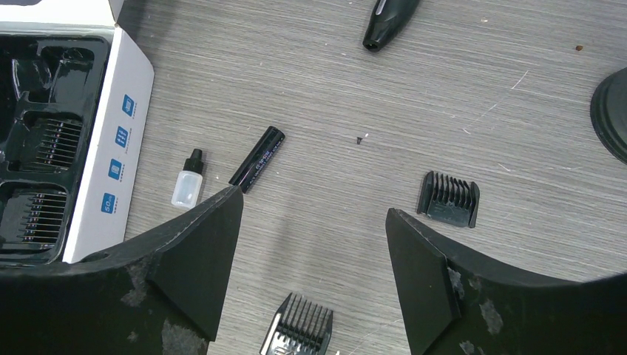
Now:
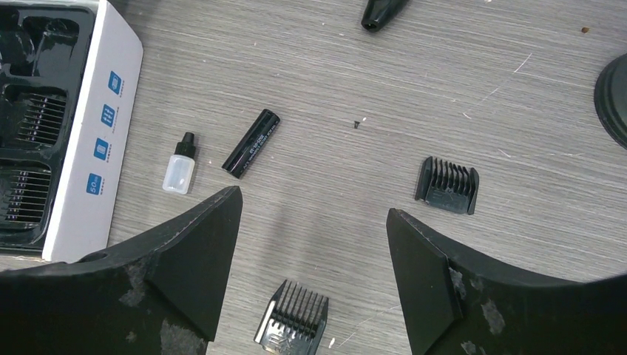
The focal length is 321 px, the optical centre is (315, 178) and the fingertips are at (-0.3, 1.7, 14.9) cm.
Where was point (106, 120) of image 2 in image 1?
[120, 141]
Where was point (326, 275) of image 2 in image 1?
[330, 288]
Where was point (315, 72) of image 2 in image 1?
[318, 90]
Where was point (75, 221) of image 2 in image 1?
[90, 240]
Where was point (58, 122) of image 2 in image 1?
[73, 145]
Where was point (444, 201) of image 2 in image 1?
[446, 215]
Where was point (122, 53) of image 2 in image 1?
[135, 77]
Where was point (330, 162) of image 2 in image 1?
[334, 177]
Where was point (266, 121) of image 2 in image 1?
[271, 137]
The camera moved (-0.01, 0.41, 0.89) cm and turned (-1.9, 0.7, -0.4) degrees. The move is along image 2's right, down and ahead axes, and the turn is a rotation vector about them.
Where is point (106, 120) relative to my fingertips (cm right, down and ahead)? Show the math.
Same point in image 1: (120, 141)
Lens distortion: small
Without the rotation = (120, 141) rotated by (1.9, -0.7, 0.4) degrees = (114, 128)
Shift in x = 114 - 106 = 8 px, too small to triangulate
Depth by eye ≈ 26.2 cm
Right of the camera ≈ -17.2 cm
Down from the camera ≈ -4.8 cm
From the fingertips = (right, down, depth) - fingertips = (-17.2, -4.8, 26.2) - (-0.3, 1.7, 14.9) = (-16.9, -6.5, 11.3) cm
Between the fingers? no
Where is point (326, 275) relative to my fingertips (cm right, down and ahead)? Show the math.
Same point in image 1: (330, 288)
Lens distortion: small
Without the rotation = (330, 288) rotated by (1.9, -0.7, 0.4) degrees = (325, 276)
Shift in x = 325 - 326 = -1 px, too small to triangulate
Depth by eye ≈ 26.8 cm
Right of the camera = (x - centre x) × depth / focal length = (326 - 315) × 26.8 / 321 = 0.9 cm
Down from the camera = (y - centre y) × depth / focal length = (275 - 178) × 26.8 / 321 = 8.1 cm
From the fingertips = (right, down, depth) - fingertips = (0.9, 8.1, 26.8) - (-0.3, 1.7, 14.9) = (1.2, 6.4, 11.9) cm
Between the fingers? no
